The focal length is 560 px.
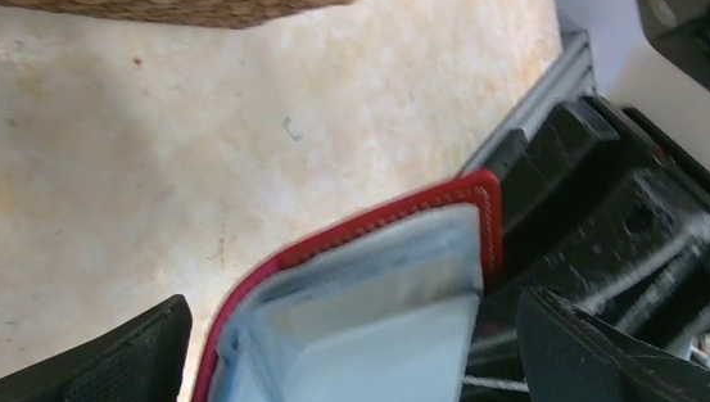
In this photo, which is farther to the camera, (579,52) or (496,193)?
(579,52)

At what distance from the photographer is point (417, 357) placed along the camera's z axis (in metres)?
0.164

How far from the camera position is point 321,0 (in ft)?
0.810

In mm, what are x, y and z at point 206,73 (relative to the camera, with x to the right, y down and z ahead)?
(-77, -66, 293)

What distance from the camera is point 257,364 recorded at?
14.4 cm

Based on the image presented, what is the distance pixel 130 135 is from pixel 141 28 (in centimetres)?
5.0

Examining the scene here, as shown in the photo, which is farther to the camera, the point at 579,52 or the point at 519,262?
the point at 579,52

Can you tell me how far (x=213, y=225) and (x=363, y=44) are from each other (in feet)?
0.546

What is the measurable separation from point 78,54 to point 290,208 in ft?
0.470

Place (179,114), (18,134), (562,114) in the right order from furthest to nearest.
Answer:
(179,114) > (18,134) > (562,114)

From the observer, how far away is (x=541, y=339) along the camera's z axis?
0.125 m

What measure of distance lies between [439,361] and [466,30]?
37.6 cm

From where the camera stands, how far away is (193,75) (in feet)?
0.943

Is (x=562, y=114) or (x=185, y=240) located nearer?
(x=562, y=114)

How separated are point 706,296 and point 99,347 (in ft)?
0.499

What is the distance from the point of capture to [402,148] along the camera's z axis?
16.61 inches

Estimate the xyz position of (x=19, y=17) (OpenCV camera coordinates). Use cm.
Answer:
(-13.5, -7.4, 22.7)

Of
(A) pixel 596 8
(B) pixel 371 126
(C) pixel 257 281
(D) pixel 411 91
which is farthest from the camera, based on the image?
(A) pixel 596 8

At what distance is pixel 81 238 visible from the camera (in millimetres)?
249

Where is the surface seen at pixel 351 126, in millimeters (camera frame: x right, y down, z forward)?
(-3, -50, 378)

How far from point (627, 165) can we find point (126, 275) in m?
0.221

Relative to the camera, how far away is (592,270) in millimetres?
146

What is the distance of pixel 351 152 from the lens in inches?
14.92
